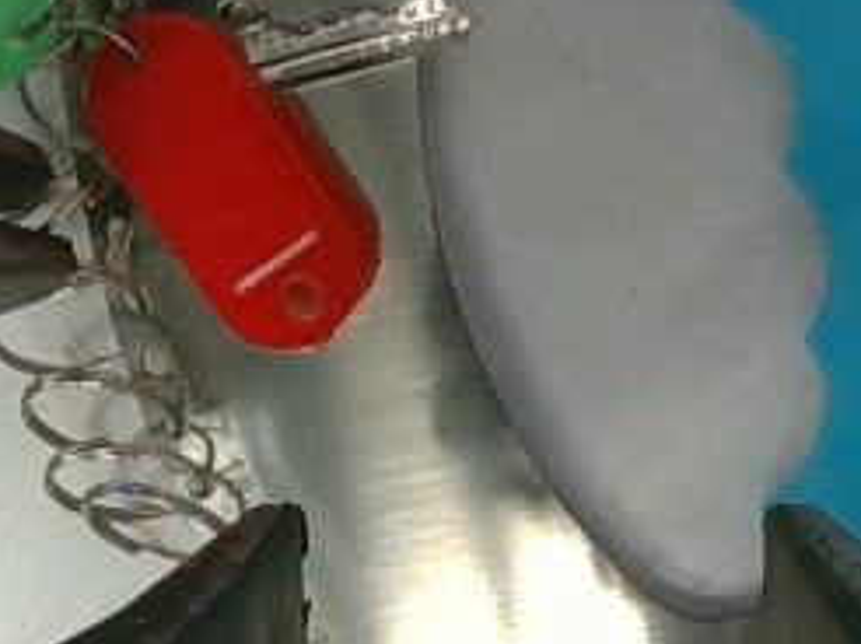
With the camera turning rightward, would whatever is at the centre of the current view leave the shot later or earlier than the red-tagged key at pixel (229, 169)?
later
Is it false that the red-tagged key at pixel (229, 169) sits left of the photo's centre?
no
